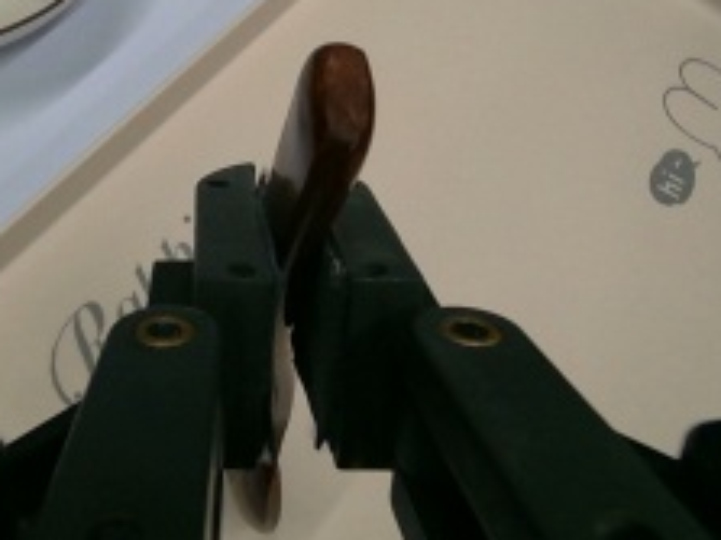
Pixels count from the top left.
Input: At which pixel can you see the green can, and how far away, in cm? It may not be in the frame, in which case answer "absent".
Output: absent
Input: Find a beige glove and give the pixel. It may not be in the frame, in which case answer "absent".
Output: absent
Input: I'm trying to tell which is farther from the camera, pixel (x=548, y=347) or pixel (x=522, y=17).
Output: Pixel (x=522, y=17) is deeper.
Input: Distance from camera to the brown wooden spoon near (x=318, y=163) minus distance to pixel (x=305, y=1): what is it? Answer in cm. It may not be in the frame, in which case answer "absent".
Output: Estimated -21.9 centimeters.
